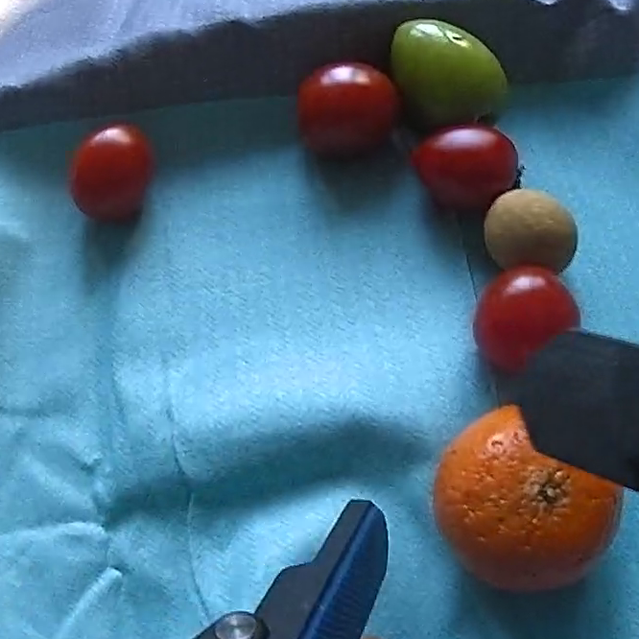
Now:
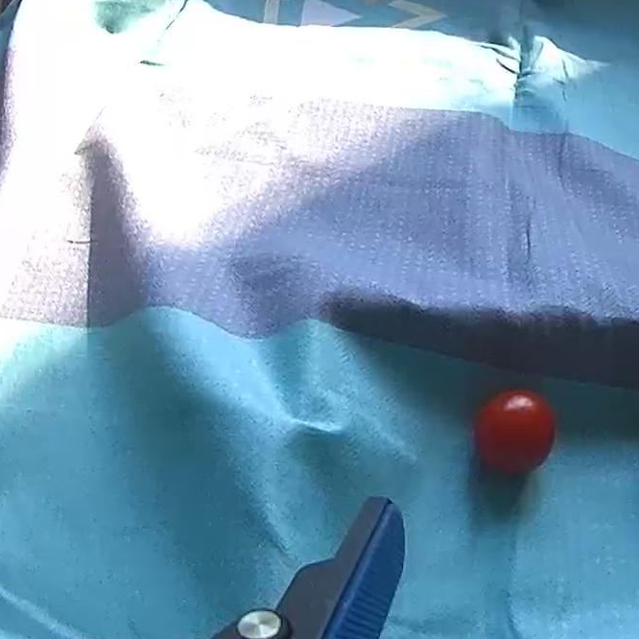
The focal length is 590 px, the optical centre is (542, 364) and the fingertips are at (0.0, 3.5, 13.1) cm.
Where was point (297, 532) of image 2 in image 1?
out of view
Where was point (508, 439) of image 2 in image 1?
[95, 178]
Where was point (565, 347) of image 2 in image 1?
[161, 71]
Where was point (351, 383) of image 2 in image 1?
out of view
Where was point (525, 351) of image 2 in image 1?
[121, 90]
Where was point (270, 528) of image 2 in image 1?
out of view
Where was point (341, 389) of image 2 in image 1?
out of view
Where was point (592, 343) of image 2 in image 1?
[189, 56]
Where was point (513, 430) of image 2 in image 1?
[99, 166]
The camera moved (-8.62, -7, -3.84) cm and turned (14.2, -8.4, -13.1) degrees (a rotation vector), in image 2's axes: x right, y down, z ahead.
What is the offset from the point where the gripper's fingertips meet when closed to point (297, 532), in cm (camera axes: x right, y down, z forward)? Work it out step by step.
Match in image 1: out of view, so can't triangulate
Estimated depth ≈ 15.0 cm
Right of the camera ≈ -6.8 cm
Down from the camera ≈ 4.7 cm
From the fingertips = (right, down, depth) - fingertips = (-6.8, 4.7, 15.0) - (0.0, 3.5, 13.1) = (-6.8, 1.2, 1.9) cm
Between the fingers? no
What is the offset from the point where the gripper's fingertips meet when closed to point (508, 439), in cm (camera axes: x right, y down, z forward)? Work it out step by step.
Match in image 1: (95, 178)
Lens distortion: too large to triangulate
Estimated depth ≈ 19.4 cm
Right of the camera = (x - centre x) · depth / focal length = (508 - 542) · 19.4 / 590 = -1.1 cm
Down from the camera = (y - centre y) · depth / focal length = (439 - 364) · 19.4 / 590 = 2.5 cm
From the fingertips = (right, down, depth) - fingertips = (-1.1, 2.5, 19.4) - (0.0, 3.5, 13.1) = (-1.1, -1.0, 6.3) cm
Between the fingers? no
